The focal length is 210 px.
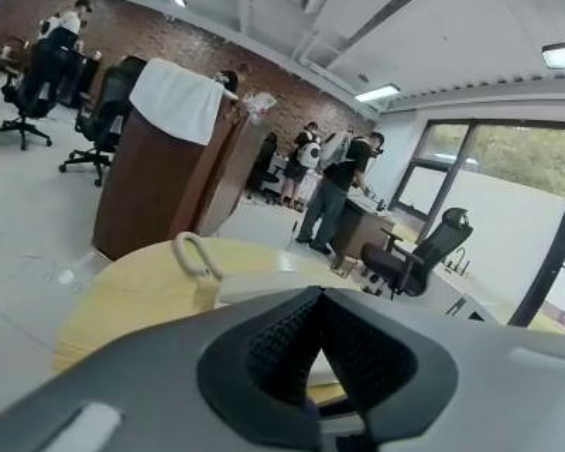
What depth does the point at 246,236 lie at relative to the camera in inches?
86.21

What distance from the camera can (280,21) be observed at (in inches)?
96.00

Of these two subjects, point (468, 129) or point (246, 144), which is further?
point (468, 129)

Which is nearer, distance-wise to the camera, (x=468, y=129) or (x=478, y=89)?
(x=478, y=89)

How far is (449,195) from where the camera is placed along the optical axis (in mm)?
2413

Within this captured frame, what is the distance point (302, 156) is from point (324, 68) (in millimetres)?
1887

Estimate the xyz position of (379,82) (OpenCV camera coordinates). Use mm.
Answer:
(1720, -2596, 3051)

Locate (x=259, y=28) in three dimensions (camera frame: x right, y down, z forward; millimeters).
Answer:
(-570, -3509, 2893)

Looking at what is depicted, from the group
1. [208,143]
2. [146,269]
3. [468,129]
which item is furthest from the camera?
[468,129]

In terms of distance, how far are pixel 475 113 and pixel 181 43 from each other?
5.209m

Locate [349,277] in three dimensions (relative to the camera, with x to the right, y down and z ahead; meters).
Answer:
(0.665, 0.539, 2.100)

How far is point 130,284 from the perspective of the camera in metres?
0.278

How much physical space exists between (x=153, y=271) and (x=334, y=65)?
4.022 meters

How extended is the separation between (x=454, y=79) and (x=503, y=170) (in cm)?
142.4

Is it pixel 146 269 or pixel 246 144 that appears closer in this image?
pixel 146 269

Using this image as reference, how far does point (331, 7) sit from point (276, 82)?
222.5 cm

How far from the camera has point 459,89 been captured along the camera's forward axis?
1.969 m

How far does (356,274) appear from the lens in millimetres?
2106

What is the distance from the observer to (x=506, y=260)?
5.062 feet

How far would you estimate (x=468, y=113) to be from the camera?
81.55 inches

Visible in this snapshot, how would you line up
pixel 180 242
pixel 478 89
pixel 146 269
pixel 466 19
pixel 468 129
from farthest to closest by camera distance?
1. pixel 468 129
2. pixel 478 89
3. pixel 466 19
4. pixel 180 242
5. pixel 146 269

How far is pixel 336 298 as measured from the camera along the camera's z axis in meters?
0.099

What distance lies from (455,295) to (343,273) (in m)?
1.052
